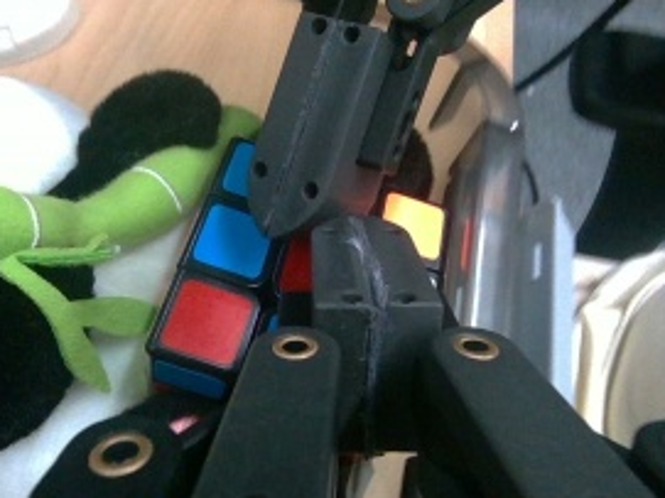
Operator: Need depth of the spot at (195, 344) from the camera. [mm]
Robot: About 90 mm
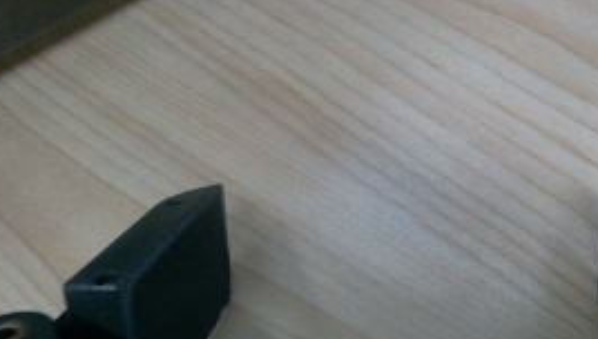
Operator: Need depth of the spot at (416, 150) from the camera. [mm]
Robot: About 115 mm
